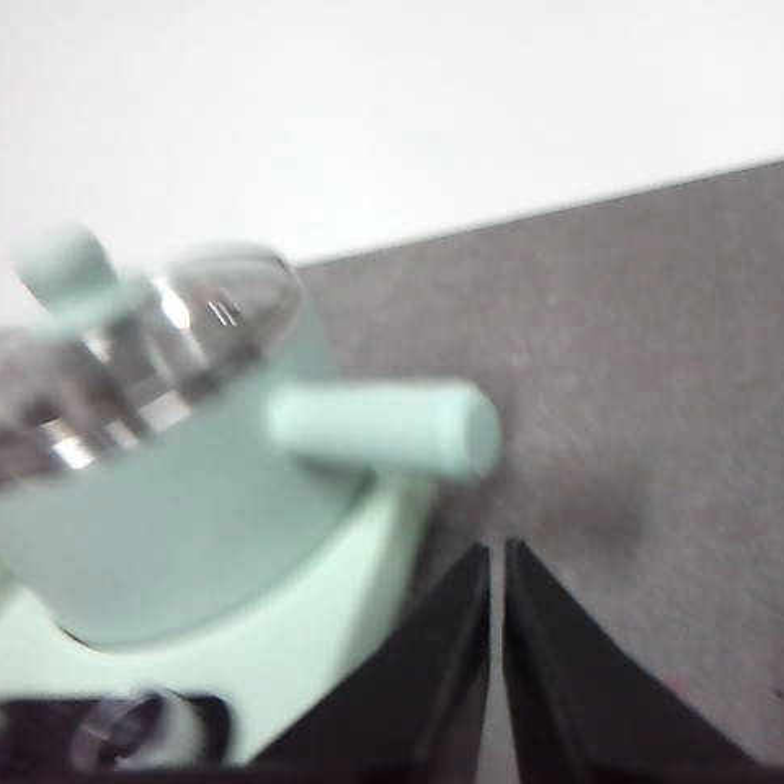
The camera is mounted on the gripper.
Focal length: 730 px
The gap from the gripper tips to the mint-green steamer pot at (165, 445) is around 16.8 centimetres.
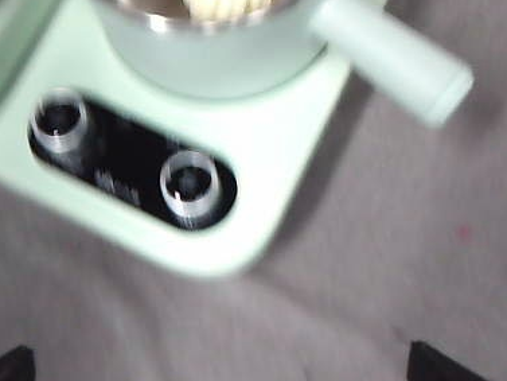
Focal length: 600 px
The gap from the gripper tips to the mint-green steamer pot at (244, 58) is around 21.8 centimetres.
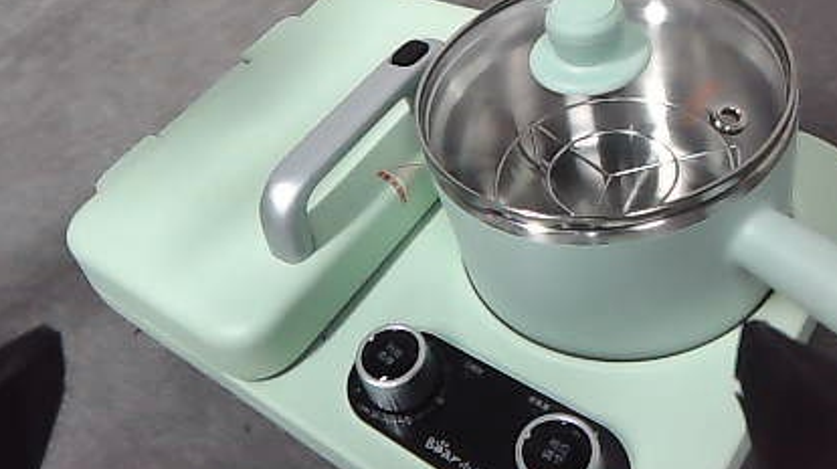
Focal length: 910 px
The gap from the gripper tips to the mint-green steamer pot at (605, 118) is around 28.9 centimetres.
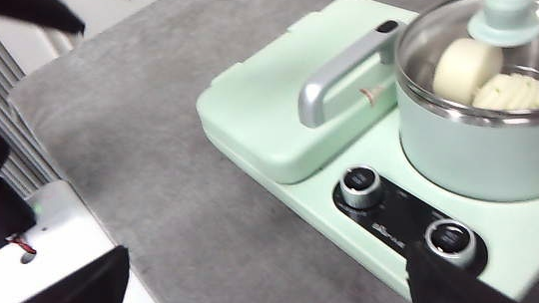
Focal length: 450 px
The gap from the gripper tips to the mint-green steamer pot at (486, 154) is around 25.2 centimetres.
